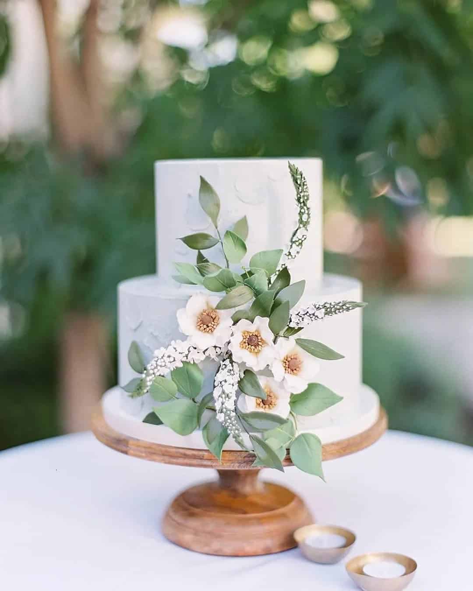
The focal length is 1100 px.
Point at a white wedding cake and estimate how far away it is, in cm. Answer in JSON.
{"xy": [265, 233], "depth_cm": 101.7}
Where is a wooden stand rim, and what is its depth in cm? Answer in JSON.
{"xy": [226, 456], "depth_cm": 95.0}
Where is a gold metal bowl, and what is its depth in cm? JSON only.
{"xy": [323, 551], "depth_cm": 97.3}
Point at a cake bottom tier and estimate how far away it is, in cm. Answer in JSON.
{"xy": [196, 441], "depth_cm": 97.0}
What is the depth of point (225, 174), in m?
1.014
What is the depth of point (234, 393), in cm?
93.1
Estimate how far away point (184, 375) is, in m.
0.950
